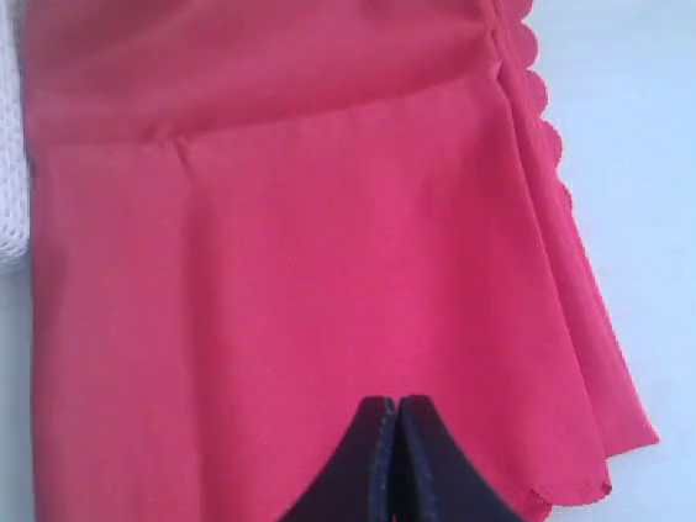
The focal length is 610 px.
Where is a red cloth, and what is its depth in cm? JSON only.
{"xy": [310, 247], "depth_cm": 34.8}
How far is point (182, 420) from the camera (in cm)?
33.5
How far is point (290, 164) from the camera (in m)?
0.358
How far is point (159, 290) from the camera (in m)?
0.342
